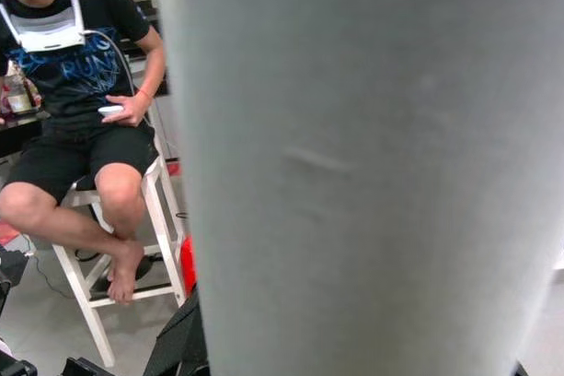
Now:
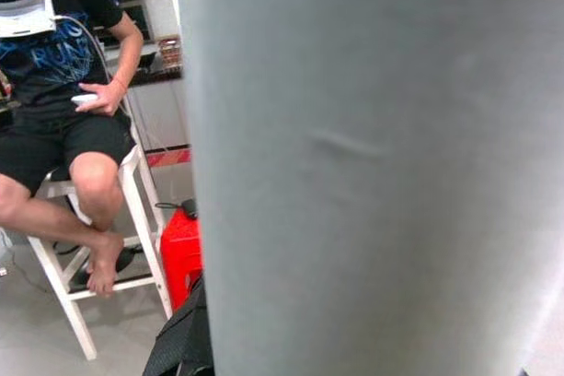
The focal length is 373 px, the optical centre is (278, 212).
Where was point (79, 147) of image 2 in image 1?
[104, 158]
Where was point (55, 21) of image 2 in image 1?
[84, 35]
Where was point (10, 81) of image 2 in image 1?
[40, 92]
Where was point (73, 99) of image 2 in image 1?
[99, 110]
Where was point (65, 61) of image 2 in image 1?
[93, 73]
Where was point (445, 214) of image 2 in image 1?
out of view
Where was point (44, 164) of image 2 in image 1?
[70, 174]
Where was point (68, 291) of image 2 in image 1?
[89, 298]
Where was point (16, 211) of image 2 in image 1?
[41, 219]
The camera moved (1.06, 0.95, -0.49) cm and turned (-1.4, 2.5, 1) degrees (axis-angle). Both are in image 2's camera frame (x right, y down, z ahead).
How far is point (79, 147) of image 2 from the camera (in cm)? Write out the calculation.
Same point in image 1: (104, 158)
Lens distortion: small
Corrected for the turn = (104, 158) rotated by (1.4, -2.5, -1) degrees = (82, 151)
Parallax in y = 151 − 147 = 4 px, too small to triangulate
Depth ≈ 105.1 cm
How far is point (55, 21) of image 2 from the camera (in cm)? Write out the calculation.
Same point in image 1: (84, 35)
Lens distortion: small
Corrected for the turn = (84, 35) rotated by (1.4, -2.5, -1) degrees = (57, 23)
Parallax in x = 57 − 55 = 2 px, too small to triangulate
Depth ≈ 101.5 cm
